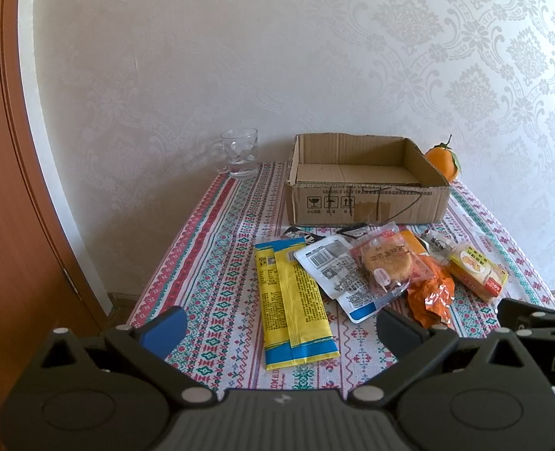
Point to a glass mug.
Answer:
(240, 154)

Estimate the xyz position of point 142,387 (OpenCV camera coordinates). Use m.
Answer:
(-0.033, 0.039, 0.057)

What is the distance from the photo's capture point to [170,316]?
0.387 ft

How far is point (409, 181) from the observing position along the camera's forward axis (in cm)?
54.3

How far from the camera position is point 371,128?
1.999 ft

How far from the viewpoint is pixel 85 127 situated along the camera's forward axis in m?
0.648

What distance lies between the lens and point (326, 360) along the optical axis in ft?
0.823

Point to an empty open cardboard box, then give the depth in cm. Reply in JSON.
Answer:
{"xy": [367, 201], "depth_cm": 40.8}

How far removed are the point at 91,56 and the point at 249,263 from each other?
0.681 metres

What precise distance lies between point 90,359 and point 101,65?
0.774m

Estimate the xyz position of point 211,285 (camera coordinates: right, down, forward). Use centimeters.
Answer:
(-8.2, 7.4, 35.1)

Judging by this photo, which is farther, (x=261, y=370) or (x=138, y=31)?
(x=138, y=31)

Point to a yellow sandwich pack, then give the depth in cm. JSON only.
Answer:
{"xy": [477, 275], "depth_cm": 28.7}

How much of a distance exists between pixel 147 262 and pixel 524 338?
37.75 inches

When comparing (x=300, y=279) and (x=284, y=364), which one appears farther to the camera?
(x=300, y=279)

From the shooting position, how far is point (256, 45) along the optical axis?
21.13 inches

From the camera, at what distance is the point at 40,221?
0.643 metres

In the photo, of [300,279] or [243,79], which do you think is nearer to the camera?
[300,279]

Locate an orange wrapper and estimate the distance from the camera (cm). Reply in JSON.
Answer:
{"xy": [430, 294], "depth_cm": 27.1}

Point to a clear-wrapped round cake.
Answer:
[387,258]

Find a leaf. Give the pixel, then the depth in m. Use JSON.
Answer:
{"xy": [455, 162], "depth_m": 0.528}

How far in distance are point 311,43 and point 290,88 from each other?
4.47 inches

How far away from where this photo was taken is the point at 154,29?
1.698ft
